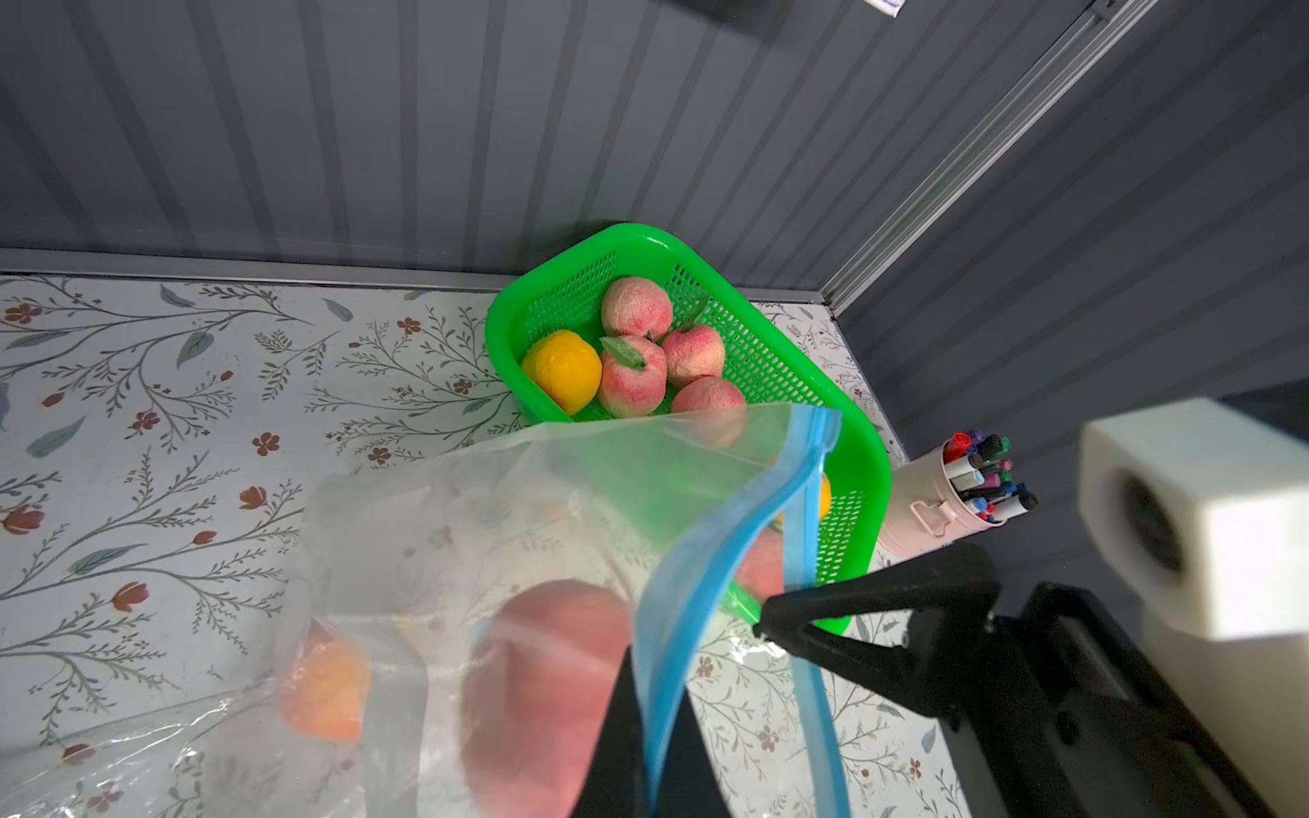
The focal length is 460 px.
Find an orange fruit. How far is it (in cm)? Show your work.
Location: (324, 693)
Edge pixels: (316, 737), (334, 636)
Size in the image = sqrt((334 - 316)^2 + (737 - 636)^2) = 103 px
Actual size: about 6.0 cm
Depth = focal length * actual size / size in the image = 460 * 6.0 / 103 = 26.8 cm
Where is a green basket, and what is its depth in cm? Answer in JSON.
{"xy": [510, 331], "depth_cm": 36.7}
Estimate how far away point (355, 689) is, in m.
0.26
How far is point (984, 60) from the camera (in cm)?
49.4
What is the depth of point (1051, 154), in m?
0.54
